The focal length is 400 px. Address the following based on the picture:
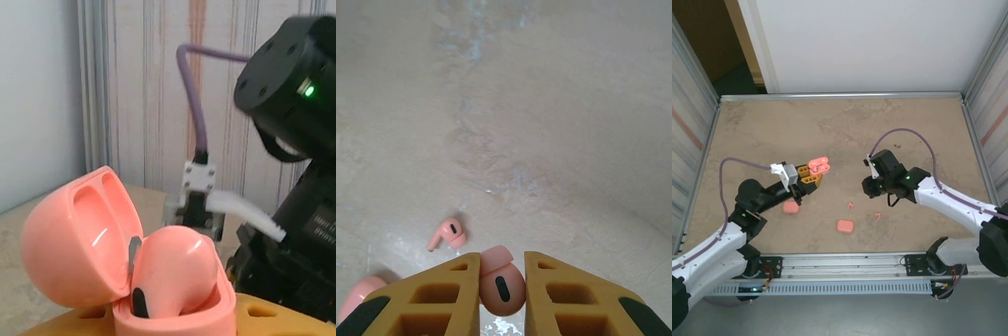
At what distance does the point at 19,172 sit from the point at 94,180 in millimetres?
836

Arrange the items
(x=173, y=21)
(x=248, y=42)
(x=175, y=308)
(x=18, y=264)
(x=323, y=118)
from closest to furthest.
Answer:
1. (x=175, y=308)
2. (x=323, y=118)
3. (x=18, y=264)
4. (x=248, y=42)
5. (x=173, y=21)

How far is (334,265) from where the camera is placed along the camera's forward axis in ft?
0.80

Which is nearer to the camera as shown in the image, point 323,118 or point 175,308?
point 175,308

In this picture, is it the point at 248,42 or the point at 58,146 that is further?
the point at 58,146

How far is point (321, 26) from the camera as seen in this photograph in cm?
20.7

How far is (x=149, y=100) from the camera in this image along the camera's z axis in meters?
0.87

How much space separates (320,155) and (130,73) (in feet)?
2.29

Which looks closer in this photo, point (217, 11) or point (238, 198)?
point (238, 198)

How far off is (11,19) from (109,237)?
2.649 ft

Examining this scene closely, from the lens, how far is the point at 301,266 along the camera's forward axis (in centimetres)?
22.3

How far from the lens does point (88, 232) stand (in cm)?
7.3

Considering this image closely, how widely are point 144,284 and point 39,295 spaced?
493 millimetres

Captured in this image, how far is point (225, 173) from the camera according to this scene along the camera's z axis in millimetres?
835

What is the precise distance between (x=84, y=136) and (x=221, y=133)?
351 millimetres

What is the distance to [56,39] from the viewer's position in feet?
2.90

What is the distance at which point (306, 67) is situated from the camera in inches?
8.03

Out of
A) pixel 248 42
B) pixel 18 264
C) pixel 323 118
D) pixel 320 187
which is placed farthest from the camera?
pixel 248 42

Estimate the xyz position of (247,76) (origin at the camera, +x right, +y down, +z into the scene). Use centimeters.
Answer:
(4.9, -5.6, 24.2)

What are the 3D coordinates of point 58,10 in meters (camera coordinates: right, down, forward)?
(-0.241, -0.346, 0.870)

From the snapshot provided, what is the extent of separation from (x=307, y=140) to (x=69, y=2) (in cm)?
82.1

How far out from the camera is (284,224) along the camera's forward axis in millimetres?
255

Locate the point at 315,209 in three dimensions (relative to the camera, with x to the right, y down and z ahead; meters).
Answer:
(0.092, 0.026, 0.245)
